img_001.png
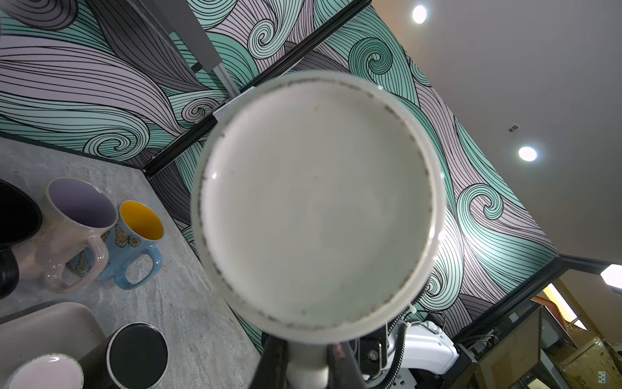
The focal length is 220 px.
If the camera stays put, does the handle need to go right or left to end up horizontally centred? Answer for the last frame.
Right.

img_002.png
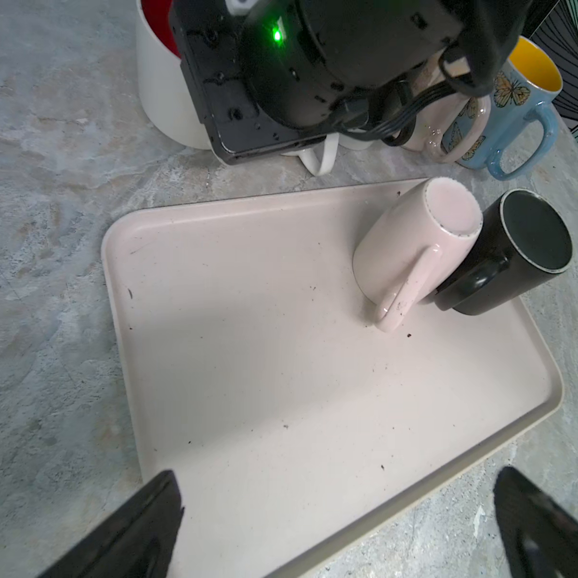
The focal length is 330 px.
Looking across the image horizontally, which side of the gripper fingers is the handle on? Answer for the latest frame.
Right.

